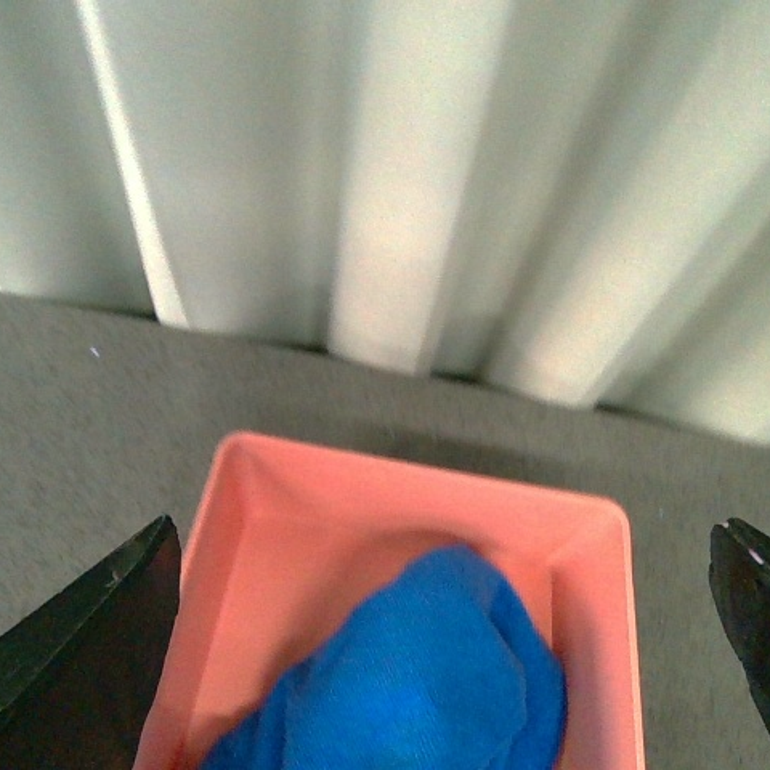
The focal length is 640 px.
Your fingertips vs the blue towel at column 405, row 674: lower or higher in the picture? Higher.
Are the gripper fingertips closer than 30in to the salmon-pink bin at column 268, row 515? Yes.
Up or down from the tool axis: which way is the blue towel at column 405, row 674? down
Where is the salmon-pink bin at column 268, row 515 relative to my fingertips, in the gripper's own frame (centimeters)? 8.6 to the left / 22.4 down / 26.3 forward
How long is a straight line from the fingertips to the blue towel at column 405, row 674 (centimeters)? 24.0
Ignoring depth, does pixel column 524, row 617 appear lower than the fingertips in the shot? Yes.
